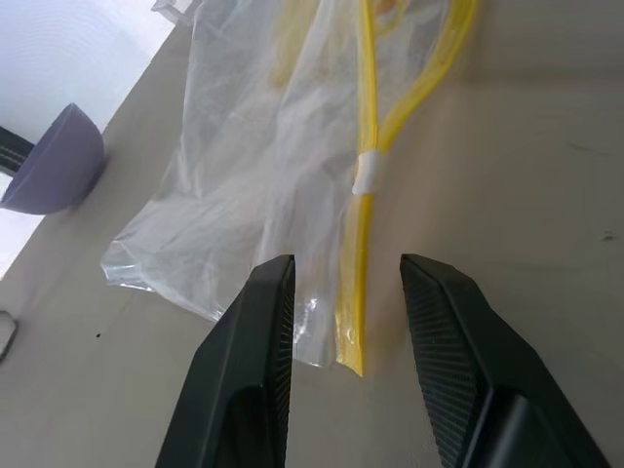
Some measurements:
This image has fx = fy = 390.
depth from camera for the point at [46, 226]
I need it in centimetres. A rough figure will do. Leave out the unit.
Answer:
49
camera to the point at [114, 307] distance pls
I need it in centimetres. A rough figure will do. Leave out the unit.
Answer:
22
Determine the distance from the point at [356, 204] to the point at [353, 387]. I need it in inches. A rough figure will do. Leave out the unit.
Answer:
2
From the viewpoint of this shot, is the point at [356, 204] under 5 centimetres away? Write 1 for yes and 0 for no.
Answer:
0
